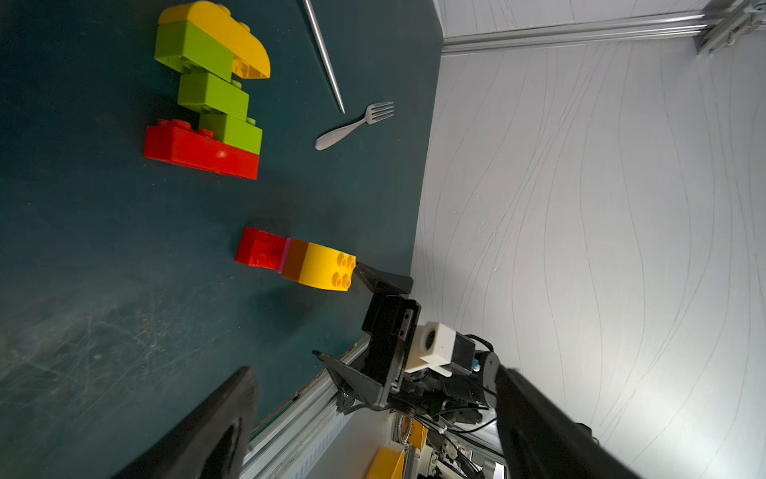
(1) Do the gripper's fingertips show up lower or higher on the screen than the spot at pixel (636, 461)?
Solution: In the frame, the gripper's fingertips appear higher than the spot at pixel (636, 461).
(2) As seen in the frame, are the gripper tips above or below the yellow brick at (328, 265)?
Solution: In the frame, the gripper tips are below the yellow brick at (328, 265).
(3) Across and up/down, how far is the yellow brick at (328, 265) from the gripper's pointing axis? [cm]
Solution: To line the gripper up with the yellow brick at (328, 265) in its own frame, it should move 4.3 centimetres left and 4.1 centimetres down.
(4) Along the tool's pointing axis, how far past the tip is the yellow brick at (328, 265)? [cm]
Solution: Along the tool axis, the yellow brick at (328, 265) sits beyond the tool tip by 13.2 centimetres.
